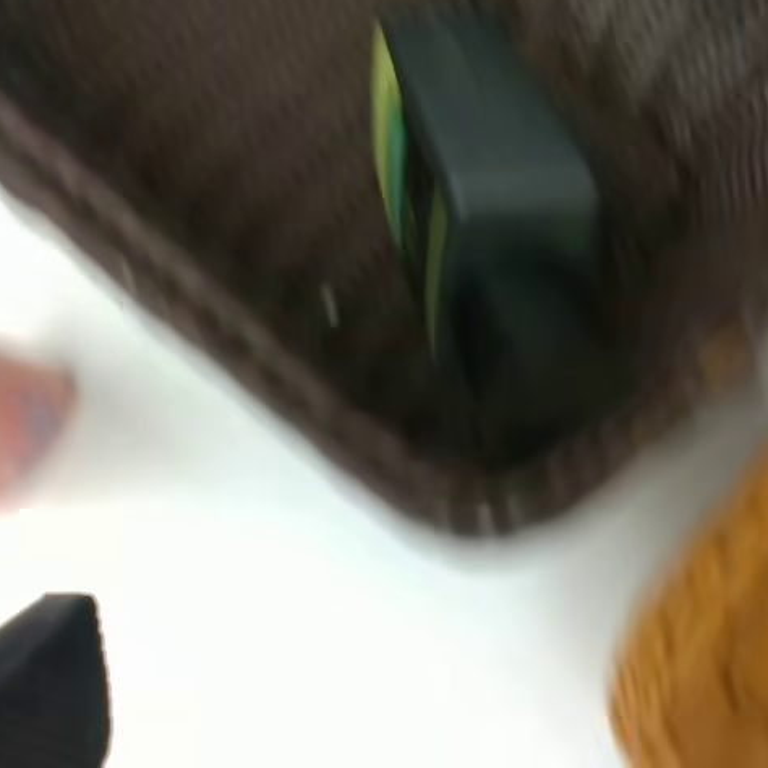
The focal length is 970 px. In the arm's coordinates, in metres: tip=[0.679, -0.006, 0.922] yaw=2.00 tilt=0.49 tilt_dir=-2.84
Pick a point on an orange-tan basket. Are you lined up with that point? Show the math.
Orange-tan basket: at (720, 686)
Spot straight below the gripper: (406, 540)
Error right in the picture ≈ 0.091 m
Error up in the picture ≈ -0.042 m
Picture right, in the arm's axes = (cos(yaw), sin(yaw)) = (cos(2.00), sin(2.00)) = (-0.416, 0.909)
Picture up, in the arm's axes = (-sin(yaw), cos(yaw)) = (-0.909, -0.416)
Move = error right × picture right + error up × picture up = 0.091 × (-0.416, 0.909) + (-0.042) × (-0.909, -0.416) = (0.000, 0.100) m
Target = tip + move = (0.679, -0.006) + (0.000, 0.100) = (0.679, 0.094) m
Distance to move = √(0.000² + 0.100²) = 0.100 m
Lined up (within 0.02 m)? 0.100 ≥ 0.02, so no
